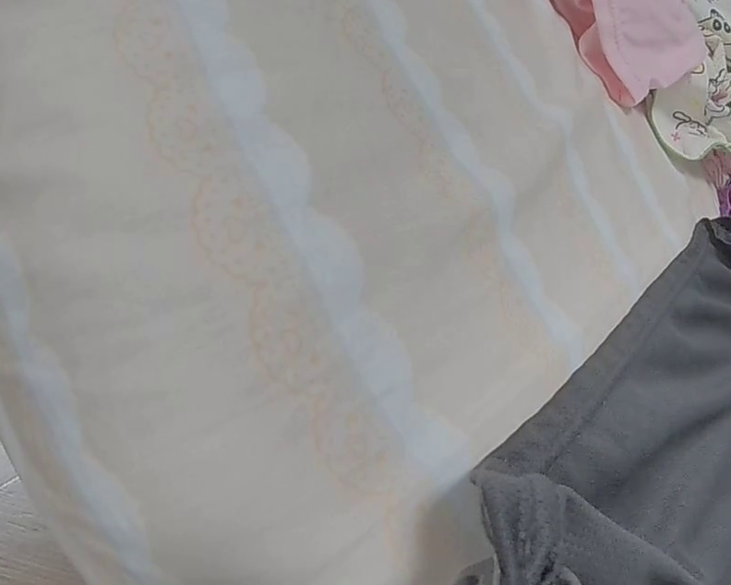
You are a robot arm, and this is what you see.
Input: am i right that the spot at <478, 311> is further from camera than the spot at <428, 106>
(Y/N)
Output: N
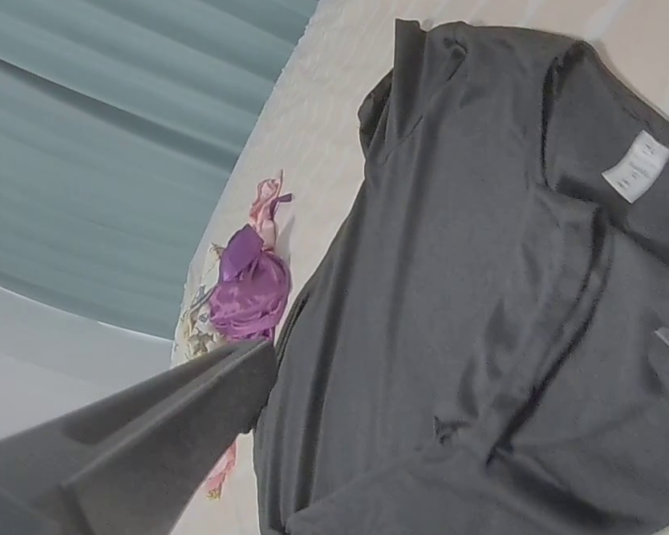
Input: am i right that the spot at <354, 29> is further from camera than the spot at <244, 184>
(Y/N)
Output: N
